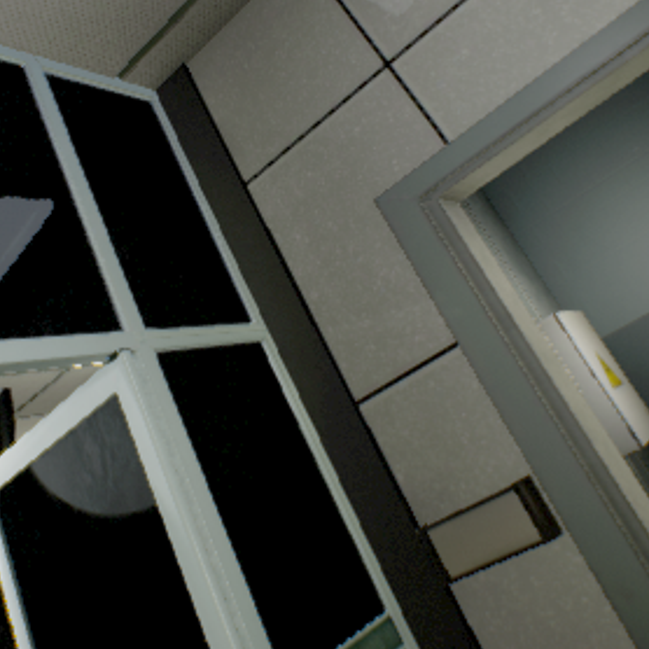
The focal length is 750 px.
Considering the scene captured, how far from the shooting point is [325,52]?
2865mm

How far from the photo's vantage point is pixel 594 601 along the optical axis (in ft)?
8.23

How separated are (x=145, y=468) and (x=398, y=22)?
70.9 inches

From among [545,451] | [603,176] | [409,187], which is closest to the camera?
[545,451]

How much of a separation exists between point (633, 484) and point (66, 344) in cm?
179

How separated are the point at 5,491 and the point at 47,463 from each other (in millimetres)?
302

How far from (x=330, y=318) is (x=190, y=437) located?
758 mm

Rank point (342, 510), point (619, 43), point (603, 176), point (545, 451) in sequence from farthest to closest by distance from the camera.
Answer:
point (603, 176) > point (342, 510) > point (545, 451) > point (619, 43)

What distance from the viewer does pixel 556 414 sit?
8.23 ft

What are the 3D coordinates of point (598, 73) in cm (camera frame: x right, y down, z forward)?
(86, -81, 235)

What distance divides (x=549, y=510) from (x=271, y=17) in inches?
82.9

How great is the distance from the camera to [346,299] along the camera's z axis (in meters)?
2.88

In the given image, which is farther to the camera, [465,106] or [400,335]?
[400,335]

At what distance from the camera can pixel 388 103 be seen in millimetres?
2741

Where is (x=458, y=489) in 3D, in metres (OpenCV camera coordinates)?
(0.43, 0.52, 2.71)

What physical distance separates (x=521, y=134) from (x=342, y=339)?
100 centimetres

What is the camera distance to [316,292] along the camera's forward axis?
2.95 meters

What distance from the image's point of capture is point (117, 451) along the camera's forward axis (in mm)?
2386

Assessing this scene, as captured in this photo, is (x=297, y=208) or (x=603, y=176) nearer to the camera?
(x=297, y=208)

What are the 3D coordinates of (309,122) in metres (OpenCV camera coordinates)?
(-0.06, -0.82, 2.92)

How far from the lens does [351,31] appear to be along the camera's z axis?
9.19 ft

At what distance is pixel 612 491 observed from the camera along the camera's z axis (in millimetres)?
2445
